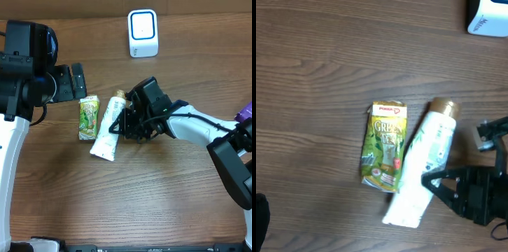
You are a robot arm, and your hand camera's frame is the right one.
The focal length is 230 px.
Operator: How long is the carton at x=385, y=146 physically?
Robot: 13.2 cm
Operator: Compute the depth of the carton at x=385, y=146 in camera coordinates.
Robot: 33.9 cm
